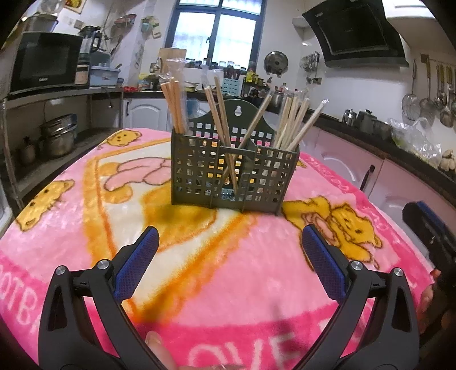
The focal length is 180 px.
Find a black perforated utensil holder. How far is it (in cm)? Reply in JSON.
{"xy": [265, 170], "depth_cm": 25.1}
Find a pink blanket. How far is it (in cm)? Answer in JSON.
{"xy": [230, 289], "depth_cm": 14.7}
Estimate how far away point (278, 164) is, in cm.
24.1
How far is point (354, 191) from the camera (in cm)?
40.8
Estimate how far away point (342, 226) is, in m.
0.27
